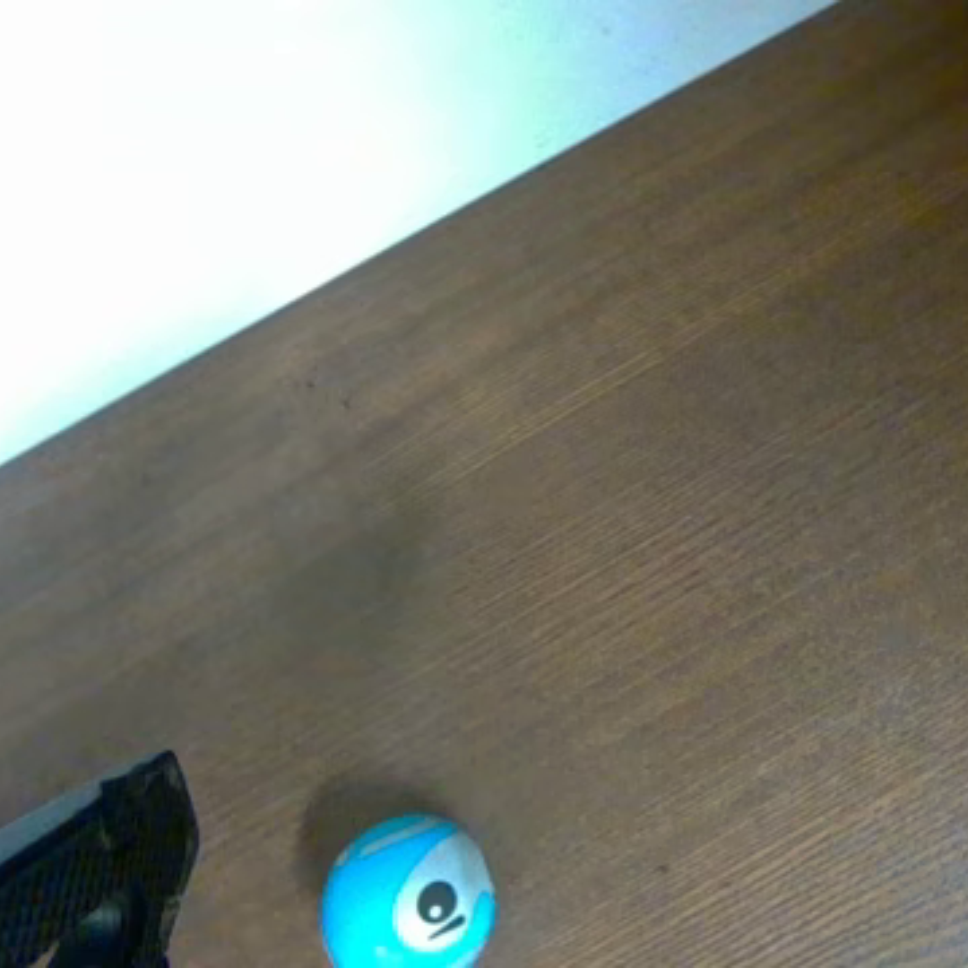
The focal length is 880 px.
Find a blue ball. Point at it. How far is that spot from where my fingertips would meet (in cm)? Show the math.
Where the fingertips would meet: pixel (608, 800), depth ~ 9.5 cm
Blue ball: pixel (412, 904), depth ~ 28.1 cm
Ahead = object depth - fingertip depth = 28.1 - 9.5 = 18.6 cm
Right of the fingertips ~ -6.4 cm
Down from the fingertips ~ 10.2 cm
Straight-line distance = sqrt(ahead**2 + right**2 + down**2) = sqrt(18.6**2 + (-6.4)**2 + 10.2**2) = 22.2 cm
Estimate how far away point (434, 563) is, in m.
0.39
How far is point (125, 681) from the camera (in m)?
0.39
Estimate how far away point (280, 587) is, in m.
0.40
